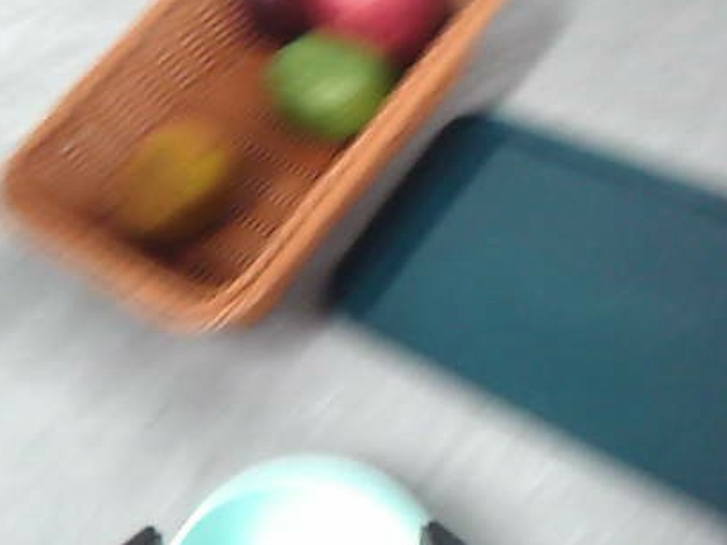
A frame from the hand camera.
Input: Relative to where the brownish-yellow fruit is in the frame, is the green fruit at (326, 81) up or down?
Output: Up.
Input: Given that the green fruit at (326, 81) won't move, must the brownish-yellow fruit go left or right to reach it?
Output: Right.
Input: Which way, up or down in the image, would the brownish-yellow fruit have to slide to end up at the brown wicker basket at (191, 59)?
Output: Up.
